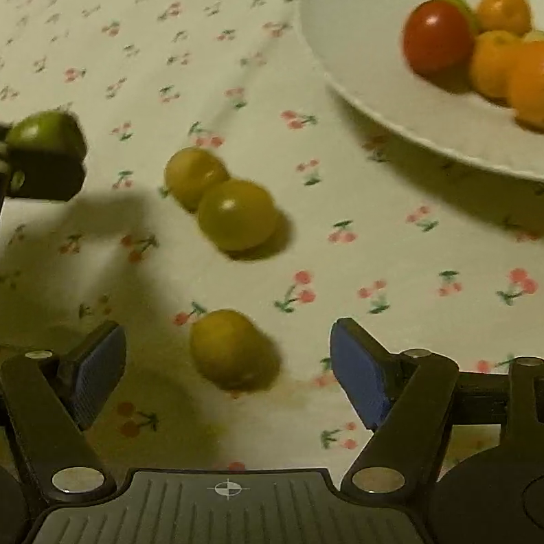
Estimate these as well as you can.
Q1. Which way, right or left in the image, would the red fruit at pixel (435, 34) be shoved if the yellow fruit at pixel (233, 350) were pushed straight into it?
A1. right

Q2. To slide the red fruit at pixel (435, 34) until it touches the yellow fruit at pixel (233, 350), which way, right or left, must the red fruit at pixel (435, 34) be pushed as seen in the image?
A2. left

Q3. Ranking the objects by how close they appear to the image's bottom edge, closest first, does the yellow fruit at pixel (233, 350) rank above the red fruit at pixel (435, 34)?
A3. yes

